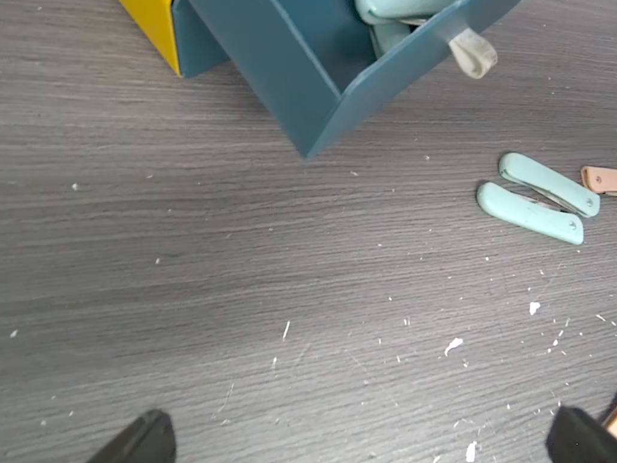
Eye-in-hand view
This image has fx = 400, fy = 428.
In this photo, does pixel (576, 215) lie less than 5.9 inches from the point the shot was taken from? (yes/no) No.
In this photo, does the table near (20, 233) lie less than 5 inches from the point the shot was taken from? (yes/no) No.
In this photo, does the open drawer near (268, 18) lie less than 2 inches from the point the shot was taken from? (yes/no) No.
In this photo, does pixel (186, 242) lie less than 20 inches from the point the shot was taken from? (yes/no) Yes.
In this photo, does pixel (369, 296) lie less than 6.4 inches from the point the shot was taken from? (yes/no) No.
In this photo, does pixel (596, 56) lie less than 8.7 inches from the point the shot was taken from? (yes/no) No.
